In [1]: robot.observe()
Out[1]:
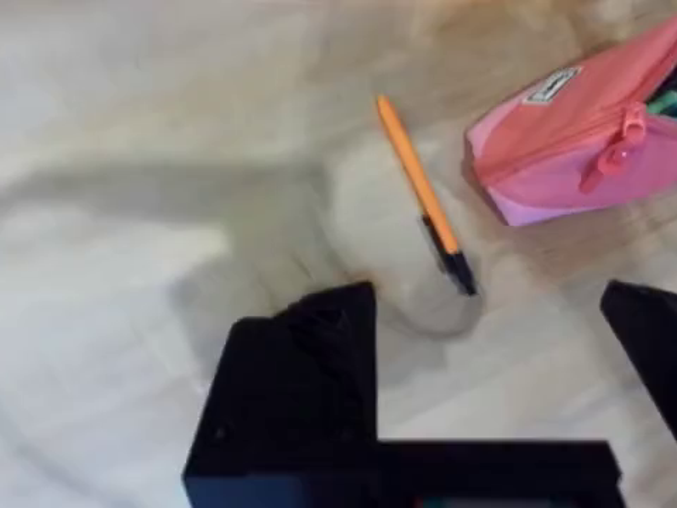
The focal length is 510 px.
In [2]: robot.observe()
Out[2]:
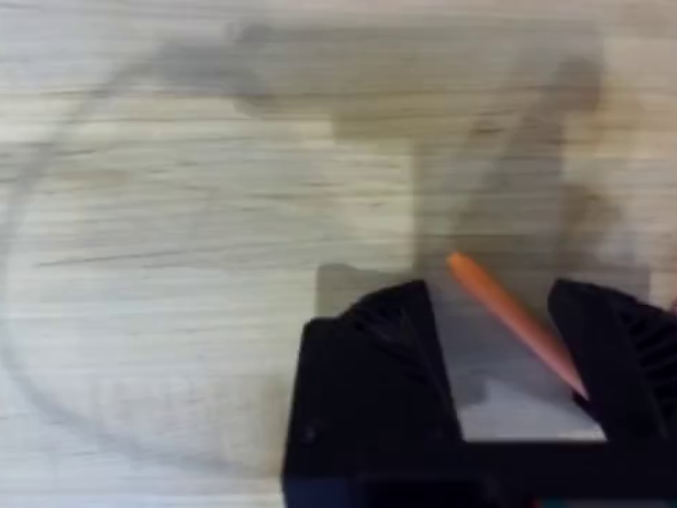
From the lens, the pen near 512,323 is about 0.20m away.
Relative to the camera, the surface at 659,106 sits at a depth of 0.19m.
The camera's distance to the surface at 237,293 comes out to 0.21m.
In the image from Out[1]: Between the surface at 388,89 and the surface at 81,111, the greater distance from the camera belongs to the surface at 388,89.
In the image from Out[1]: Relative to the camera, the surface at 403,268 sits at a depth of 0.34m.
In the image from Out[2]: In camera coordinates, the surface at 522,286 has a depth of 0.21m.
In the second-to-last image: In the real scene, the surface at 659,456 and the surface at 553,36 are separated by 0.35m, point to point.
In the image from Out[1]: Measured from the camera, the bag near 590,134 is 0.27m away.
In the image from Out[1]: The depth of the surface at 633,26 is 0.39m.
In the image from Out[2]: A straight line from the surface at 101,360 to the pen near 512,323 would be 0.17m long.
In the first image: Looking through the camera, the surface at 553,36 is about 0.37m away.
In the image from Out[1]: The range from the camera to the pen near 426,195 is 0.34m.
